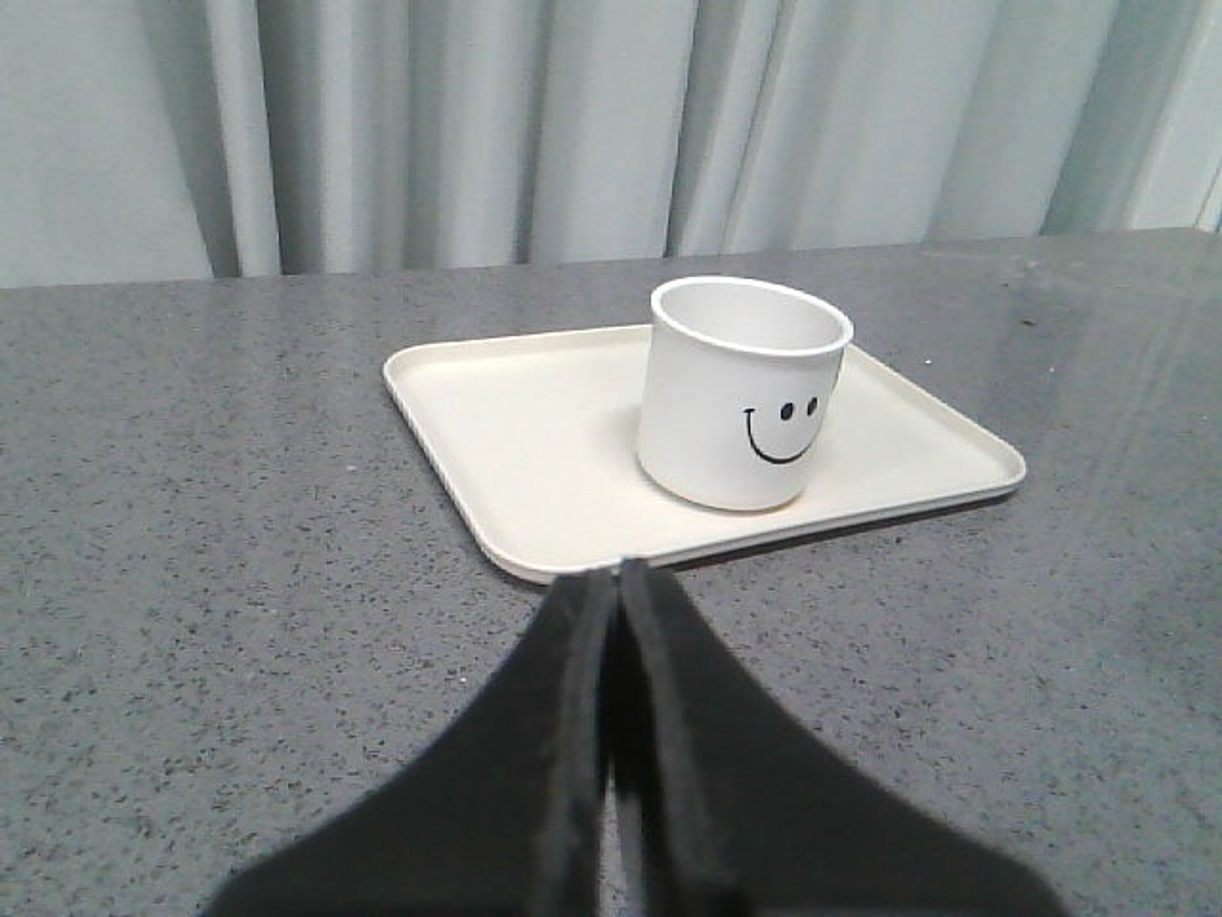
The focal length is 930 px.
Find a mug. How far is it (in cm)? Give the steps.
Position in the image: (743, 392)
Endpoints: (644, 385), (828, 404)
Apparent size = sqrt((828 - 644)^2 + (404 - 385)^2) = 185 px
Physical size: about 8.4 cm
Depth = focal length * physical size / apparent size = 930 * 8.4 / 185 = 42.2 cm
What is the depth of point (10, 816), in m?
0.264
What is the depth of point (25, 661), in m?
0.314
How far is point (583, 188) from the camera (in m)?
0.735
